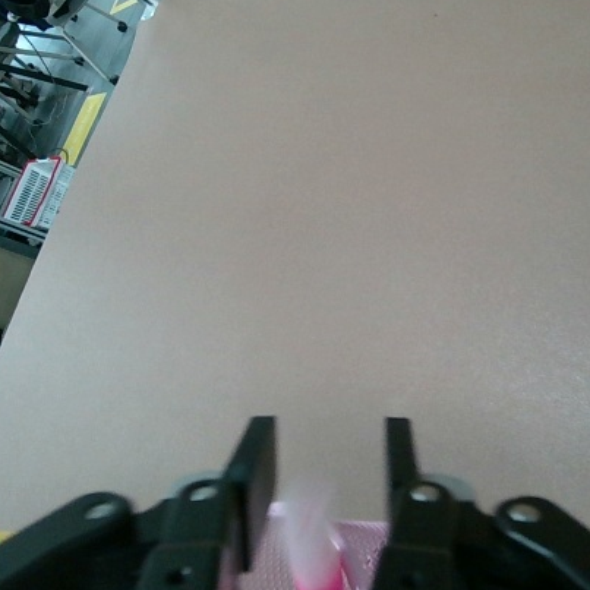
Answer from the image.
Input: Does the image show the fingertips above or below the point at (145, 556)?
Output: above
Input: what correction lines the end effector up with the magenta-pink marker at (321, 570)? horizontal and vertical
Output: left 0.9 cm and down 8.5 cm
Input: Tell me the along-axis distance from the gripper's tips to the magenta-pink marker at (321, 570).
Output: approx. 8.2 cm
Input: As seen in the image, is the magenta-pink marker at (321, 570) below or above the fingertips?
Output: below
